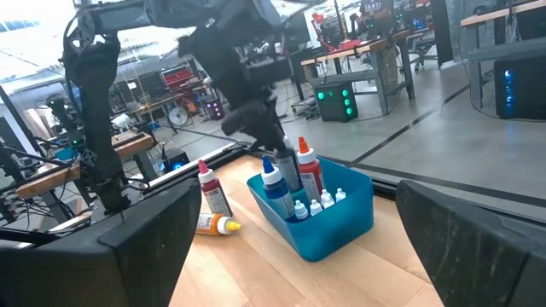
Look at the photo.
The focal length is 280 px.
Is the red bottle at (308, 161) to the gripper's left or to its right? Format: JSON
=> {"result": "right"}
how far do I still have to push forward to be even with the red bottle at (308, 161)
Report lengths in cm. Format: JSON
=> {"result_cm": 26.1}
